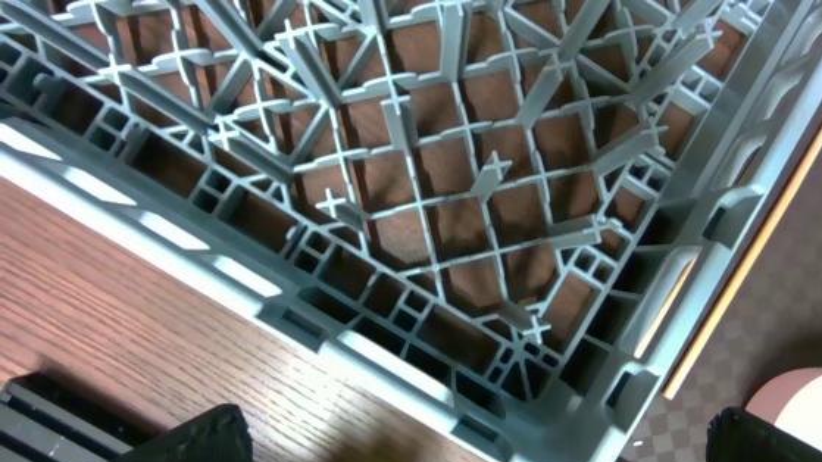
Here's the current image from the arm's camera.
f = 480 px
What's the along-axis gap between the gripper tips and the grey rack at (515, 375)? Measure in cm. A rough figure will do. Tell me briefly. Still 16 centimetres.
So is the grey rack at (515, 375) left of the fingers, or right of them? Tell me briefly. Right for the grey rack at (515, 375).
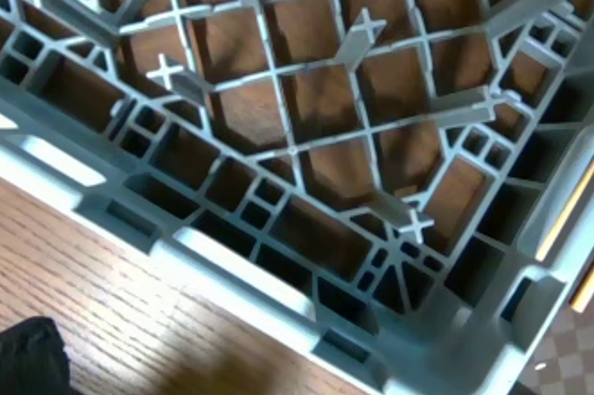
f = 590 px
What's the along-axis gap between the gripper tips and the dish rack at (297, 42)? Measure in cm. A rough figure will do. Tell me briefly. Still 22 centimetres.
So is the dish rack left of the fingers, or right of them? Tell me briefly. Left for the dish rack.
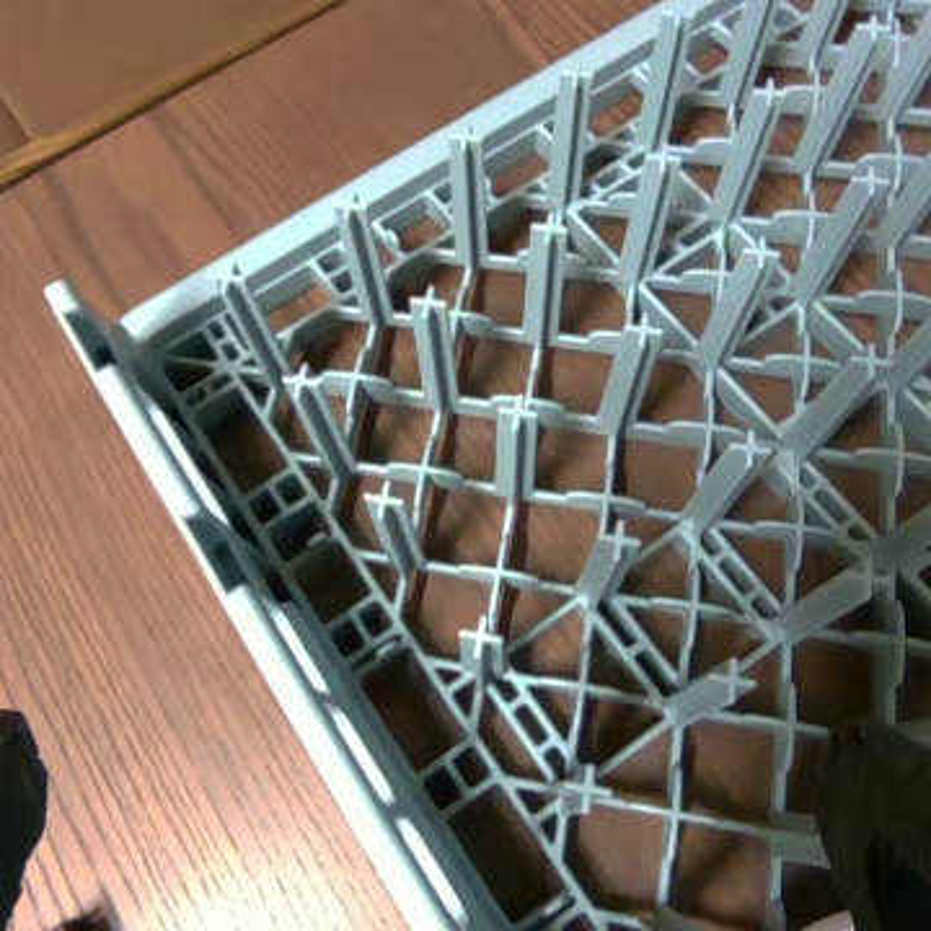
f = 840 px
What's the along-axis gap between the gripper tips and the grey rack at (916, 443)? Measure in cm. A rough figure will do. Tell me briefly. Still 25 centimetres.
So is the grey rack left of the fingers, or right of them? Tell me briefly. Right for the grey rack.
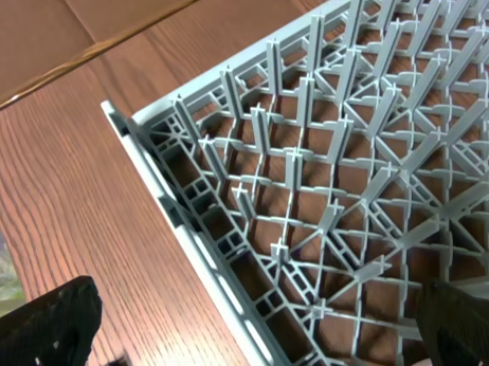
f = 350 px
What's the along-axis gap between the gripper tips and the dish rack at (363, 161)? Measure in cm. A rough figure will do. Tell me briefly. Still 25 centimetres.
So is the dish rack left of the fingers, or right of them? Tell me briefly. Right for the dish rack.
